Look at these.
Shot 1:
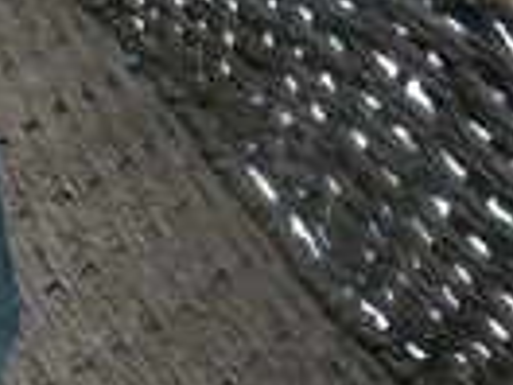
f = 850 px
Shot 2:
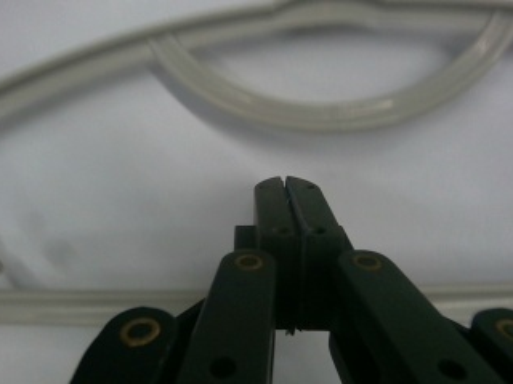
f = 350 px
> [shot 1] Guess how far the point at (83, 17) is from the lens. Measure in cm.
29.8
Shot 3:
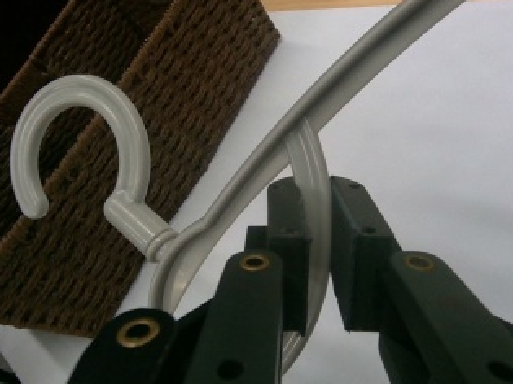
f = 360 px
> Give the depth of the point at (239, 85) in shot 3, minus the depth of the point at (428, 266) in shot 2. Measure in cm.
25.4
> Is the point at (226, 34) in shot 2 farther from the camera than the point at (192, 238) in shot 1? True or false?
false
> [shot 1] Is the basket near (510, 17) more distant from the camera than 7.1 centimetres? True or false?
true
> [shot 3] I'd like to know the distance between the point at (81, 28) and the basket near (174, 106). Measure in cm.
25.7
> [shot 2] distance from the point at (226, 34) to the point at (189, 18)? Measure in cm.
1.6
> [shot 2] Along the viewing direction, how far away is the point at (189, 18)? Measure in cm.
13.6
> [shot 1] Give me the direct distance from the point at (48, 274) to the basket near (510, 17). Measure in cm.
14.3
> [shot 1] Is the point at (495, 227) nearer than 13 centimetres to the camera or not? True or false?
false
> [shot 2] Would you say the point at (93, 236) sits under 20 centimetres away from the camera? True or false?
true
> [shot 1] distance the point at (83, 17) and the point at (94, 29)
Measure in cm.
0.7
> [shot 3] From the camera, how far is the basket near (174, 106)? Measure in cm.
33.0
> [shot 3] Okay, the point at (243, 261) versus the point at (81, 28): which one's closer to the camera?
point at (243, 261)
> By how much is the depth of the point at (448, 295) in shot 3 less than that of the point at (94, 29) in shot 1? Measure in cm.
23.6
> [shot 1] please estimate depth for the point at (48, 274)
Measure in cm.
23.7
